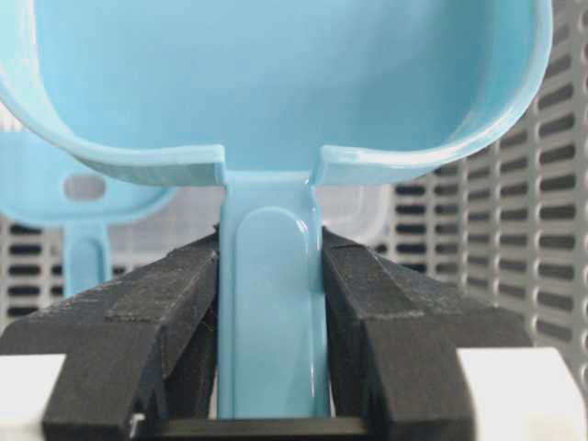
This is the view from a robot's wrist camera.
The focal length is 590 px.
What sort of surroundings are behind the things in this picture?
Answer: The background is a grey plastic container or basket with rows of slots.
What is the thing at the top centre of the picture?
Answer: It is a wide, light blue, scoop-like object with a narrow handle.
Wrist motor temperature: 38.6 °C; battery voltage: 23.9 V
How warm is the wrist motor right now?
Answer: 38.6 °C
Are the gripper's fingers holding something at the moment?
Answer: Yes, they are.
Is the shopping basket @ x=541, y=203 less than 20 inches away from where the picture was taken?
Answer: yes
